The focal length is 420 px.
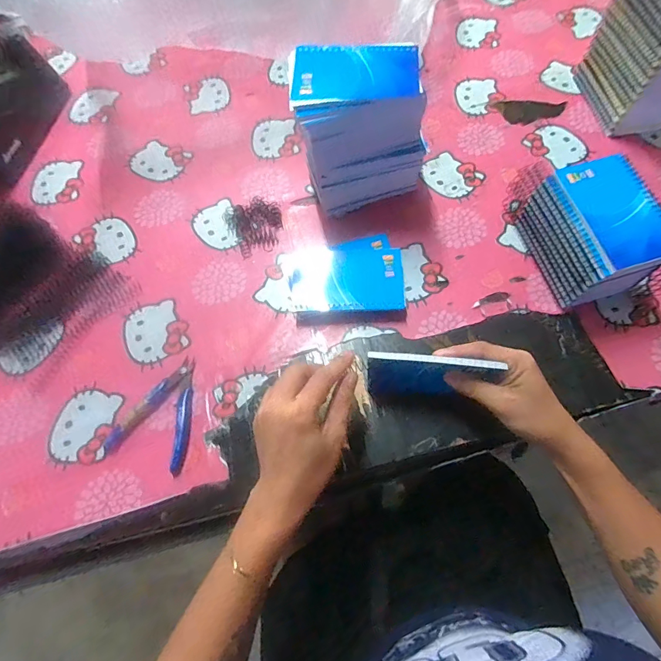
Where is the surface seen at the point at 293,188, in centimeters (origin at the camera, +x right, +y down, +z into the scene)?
(-5.0, -20.1, 59.6)

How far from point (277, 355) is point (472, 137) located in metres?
0.43

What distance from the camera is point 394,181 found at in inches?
21.12

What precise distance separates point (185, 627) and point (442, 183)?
0.57 metres

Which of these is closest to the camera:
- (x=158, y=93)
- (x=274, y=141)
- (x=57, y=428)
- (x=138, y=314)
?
(x=57, y=428)

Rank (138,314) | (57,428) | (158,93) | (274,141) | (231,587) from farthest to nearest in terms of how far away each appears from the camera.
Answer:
1. (158,93)
2. (274,141)
3. (138,314)
4. (57,428)
5. (231,587)

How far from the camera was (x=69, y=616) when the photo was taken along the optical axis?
3.831 ft

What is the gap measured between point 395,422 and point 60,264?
18.85 inches

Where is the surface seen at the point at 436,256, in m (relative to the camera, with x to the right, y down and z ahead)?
(0.138, -0.095, 0.529)

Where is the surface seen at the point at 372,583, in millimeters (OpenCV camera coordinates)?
(53, 308, 505)

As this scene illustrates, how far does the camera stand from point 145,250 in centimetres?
57.8

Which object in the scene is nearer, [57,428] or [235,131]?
[57,428]

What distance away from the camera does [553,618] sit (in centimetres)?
50.1

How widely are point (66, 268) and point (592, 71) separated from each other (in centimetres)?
79.0

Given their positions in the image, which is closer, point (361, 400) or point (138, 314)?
point (361, 400)

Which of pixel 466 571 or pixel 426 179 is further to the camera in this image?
pixel 426 179

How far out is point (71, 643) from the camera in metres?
1.16

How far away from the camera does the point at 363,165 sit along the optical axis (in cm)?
51.8

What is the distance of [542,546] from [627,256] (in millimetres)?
417

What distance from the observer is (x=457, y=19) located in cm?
72.2

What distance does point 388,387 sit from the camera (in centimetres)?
46.1

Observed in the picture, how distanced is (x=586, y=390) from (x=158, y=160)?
2.163 ft

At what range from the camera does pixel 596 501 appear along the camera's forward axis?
36.9 centimetres
